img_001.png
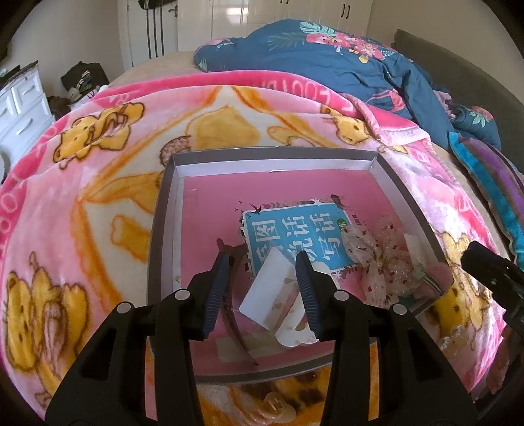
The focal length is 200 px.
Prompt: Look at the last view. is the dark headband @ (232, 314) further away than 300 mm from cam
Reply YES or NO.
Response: NO

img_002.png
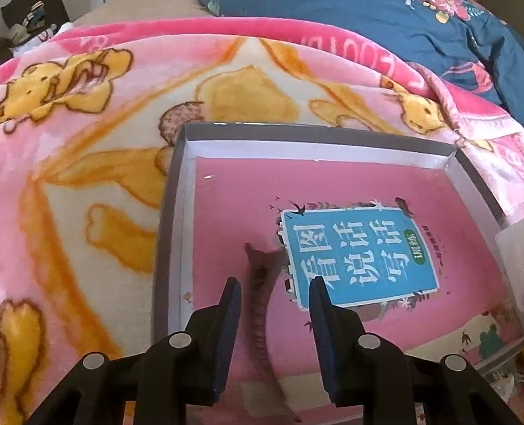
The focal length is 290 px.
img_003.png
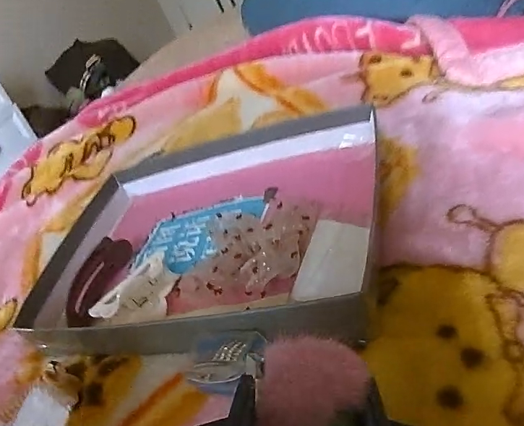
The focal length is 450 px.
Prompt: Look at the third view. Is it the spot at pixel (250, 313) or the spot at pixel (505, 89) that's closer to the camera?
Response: Going with the spot at pixel (250, 313).

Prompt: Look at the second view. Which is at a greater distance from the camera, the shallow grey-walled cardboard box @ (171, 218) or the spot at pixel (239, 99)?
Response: The spot at pixel (239, 99) is further away.

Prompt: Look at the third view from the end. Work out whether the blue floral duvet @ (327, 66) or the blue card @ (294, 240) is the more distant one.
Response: Farther: the blue floral duvet

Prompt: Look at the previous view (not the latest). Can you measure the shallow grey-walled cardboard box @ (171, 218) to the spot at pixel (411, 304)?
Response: About 182 mm.

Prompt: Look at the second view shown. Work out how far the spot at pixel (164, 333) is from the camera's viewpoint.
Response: Around 136 mm.

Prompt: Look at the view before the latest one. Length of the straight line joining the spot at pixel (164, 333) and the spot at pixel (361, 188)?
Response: Roughly 207 mm in a straight line.

